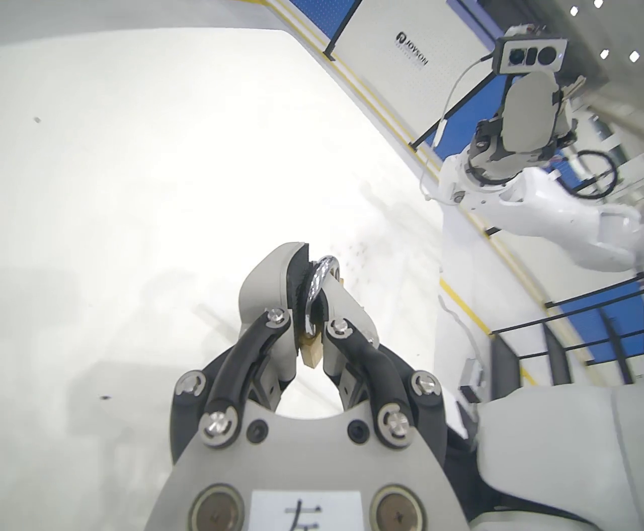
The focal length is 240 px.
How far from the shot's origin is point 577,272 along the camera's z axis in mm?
2929

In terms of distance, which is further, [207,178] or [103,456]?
[207,178]

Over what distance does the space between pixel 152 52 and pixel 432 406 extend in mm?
428

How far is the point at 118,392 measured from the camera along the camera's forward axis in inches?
5.68

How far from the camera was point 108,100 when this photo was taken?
0.705 ft

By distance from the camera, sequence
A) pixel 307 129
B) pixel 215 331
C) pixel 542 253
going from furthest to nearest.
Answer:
1. pixel 542 253
2. pixel 307 129
3. pixel 215 331

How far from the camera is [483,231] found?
311.4 centimetres

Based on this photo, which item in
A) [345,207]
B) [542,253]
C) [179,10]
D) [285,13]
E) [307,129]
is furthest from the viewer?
[542,253]

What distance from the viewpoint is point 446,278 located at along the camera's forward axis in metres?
1.97

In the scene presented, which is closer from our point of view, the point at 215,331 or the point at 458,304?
the point at 215,331

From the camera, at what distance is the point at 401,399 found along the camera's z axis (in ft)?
0.21

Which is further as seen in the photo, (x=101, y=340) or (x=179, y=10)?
(x=179, y=10)

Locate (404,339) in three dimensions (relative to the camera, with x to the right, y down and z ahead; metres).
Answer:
(0.126, 0.103, 0.332)

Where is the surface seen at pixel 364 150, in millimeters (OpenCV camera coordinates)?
(105, -242, 496)

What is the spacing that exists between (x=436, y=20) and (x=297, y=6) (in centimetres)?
138.3

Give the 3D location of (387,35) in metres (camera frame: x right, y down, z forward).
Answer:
(0.711, -2.216, 2.174)

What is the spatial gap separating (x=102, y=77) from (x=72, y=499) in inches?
13.60

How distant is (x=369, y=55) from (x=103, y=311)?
10.410 ft

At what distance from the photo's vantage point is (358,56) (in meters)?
2.39

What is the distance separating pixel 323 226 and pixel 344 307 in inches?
9.15

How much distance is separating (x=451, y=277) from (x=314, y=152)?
203.9 centimetres

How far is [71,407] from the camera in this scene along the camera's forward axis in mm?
129

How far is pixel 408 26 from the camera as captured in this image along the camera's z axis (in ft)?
6.78
